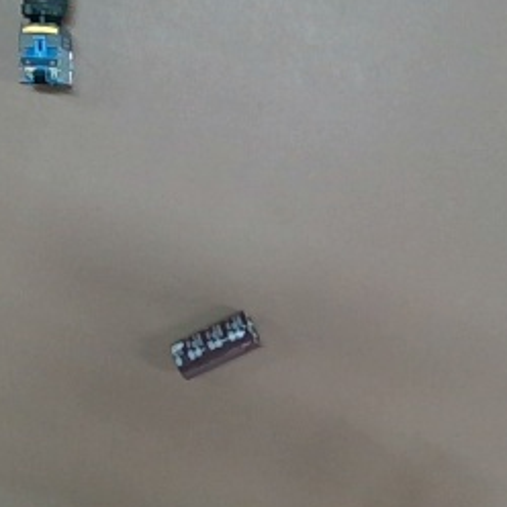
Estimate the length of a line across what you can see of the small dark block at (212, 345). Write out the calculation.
Physical size ≈ 6.3 cm
Edges: (177, 363), (254, 326)
Apparent size = √((254 - 177)² + (363 - 326)²) = 85 px
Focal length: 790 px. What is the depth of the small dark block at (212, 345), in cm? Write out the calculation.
Depth = focal length · physical size / apparent size = 790 · 6.3 / 85 = 58.6 cm
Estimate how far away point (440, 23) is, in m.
0.555
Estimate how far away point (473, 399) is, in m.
0.607
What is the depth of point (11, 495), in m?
0.635
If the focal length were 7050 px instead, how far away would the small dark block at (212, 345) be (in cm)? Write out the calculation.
Depth = focal length · physical size / apparent size = 7050 · 6.3 / 85 = 522.5 cm
